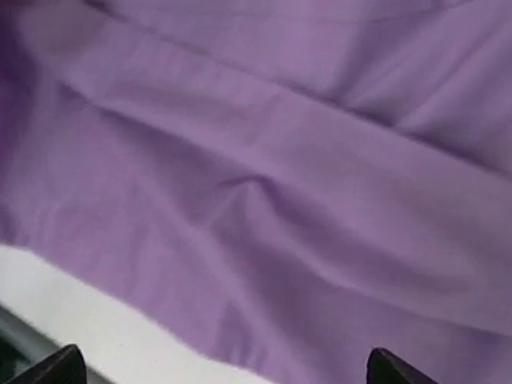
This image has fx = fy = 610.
Query: What side-to-side motion aligns the claw with the purple cloth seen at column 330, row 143? In m, please.
Result: right by 0.044
